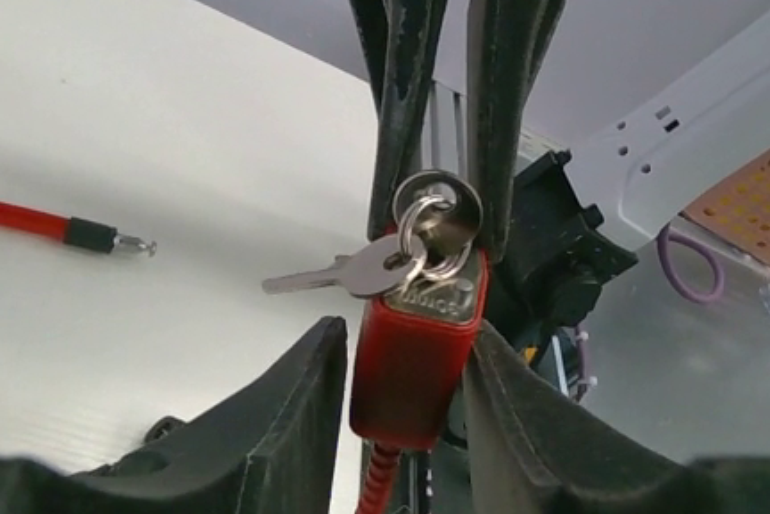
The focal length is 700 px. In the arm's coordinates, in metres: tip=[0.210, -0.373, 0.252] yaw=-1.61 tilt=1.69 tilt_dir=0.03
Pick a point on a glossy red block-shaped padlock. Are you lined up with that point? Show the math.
Glossy red block-shaped padlock: at (410, 368)
Spot straight below the gripper: (400, 329)
Gap right in the picture ≈ -0.005 m
Gap up in the picture ≈ -0.021 m
Picture right, in the arm's axes = (cos(yaw), sin(yaw)) = (cos(-1.61), sin(-1.61)) = (-0.039, -0.999)
Picture up, in the arm's axes = (-sin(yaw), cos(yaw)) = (0.999, -0.039)
Move = gap right × picture right + gap up × picture up = -0.005 × (-0.039, -0.999) + (-0.021) × (0.999, -0.039) = (-0.021, 0.006) m
New position = tip + move = (0.210, -0.373) + (-0.021, 0.006) = (0.189, -0.367) m
Distance to move = √((-0.021)² + 0.006²) = 0.022 m
Lined up (within 0.02 m)? 0.022 ≥ 0.02, so no
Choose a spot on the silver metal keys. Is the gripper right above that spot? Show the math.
Silver metal keys: at (416, 247)
Spot straight below the gripper: (400, 329)
Gap right in the picture ≈ -0.013 m (as if seen from straight overhead; perspective puts the point's pixel right of the landing spot)
Gap up in the picture ≈ -0.008 m (as if seen from straight overhead; perspective puts the point's pixel above the landing spot)
Picture right, in the arm's axes = (cos(yaw), sin(yaw)) = (cos(-1.61), sin(-1.61)) = (-0.039, -0.999)
Picture up, in the arm's axes = (-sin(yaw), cos(yaw)) = (0.999, -0.039)
Move = gap right × picture right + gap up × picture up = -0.013 × (-0.039, -0.999) + (-0.008) × (0.999, -0.039) = (-0.007, 0.013) m
New position = tip + move = (0.210, -0.373) + (-0.007, 0.013) = (0.203, -0.360) m
Distance to move = √((-0.007)² + 0.013²) = 0.015 m
Lined up (within 0.02 m)? 0.015 < 0.02, so yes
